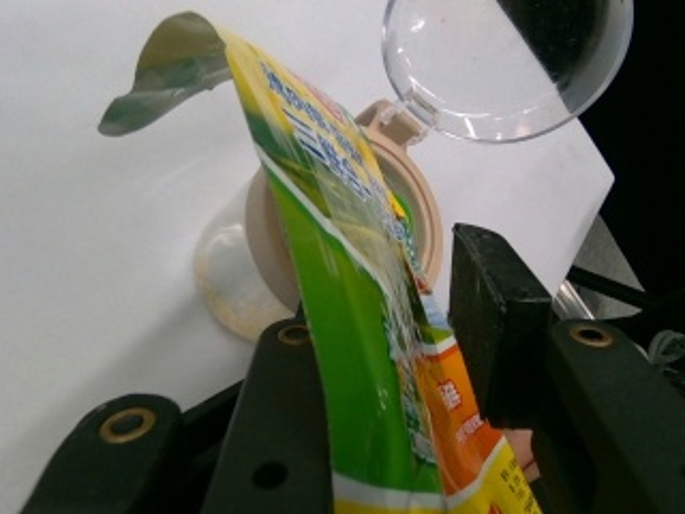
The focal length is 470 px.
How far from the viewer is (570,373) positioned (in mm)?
66

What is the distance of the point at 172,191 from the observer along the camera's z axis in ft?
0.769

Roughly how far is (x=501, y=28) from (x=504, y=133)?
3.8cm

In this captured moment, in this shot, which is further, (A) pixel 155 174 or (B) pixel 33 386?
(A) pixel 155 174

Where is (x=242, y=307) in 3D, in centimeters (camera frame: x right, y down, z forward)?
(-5.0, 2.5, 23.8)

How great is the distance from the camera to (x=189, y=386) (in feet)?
0.715

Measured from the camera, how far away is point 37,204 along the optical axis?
204 mm

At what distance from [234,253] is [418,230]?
10.1cm

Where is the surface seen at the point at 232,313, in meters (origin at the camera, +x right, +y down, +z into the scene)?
(-0.054, 0.028, 0.234)

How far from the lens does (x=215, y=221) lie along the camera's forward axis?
0.242 metres

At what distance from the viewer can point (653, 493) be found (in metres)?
0.046

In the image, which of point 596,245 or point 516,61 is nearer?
point 516,61

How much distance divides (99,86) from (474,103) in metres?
0.176

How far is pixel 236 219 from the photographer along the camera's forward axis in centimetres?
24.8

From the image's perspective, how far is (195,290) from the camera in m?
0.229

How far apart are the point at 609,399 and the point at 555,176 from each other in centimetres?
39.2

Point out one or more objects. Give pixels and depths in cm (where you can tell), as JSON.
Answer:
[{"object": "open jar", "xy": [268, 230], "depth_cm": 15.9}, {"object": "snack bag", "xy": [364, 322]}]
